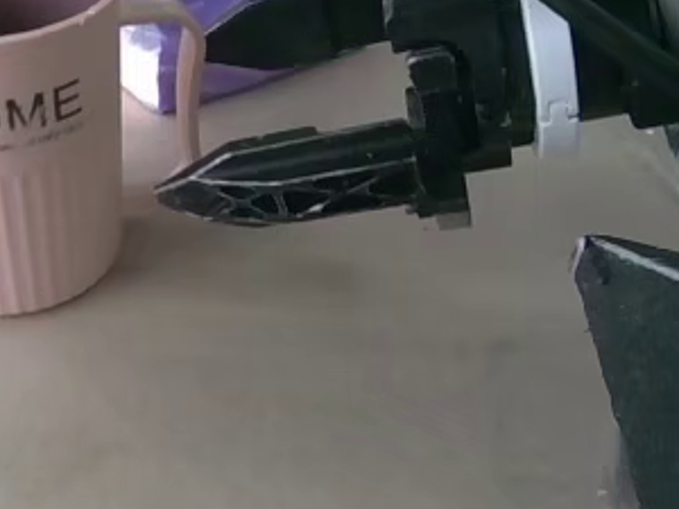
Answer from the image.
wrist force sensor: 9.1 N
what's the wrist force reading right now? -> 9.1 N
Which is further off, pixel x=474, y=383 or pixel x=39, y=501? -> pixel x=474, y=383
Tell me the distance from the viewpoint to the mug at x=5, y=134. [m] -> 0.237
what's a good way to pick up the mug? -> Grip it by the handle and keep it upright in case there's something in it.
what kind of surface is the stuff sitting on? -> It's a plain, light beige-grey flat surface, like a tabletop.
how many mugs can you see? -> There's one mug, partly cut off at the left edge.
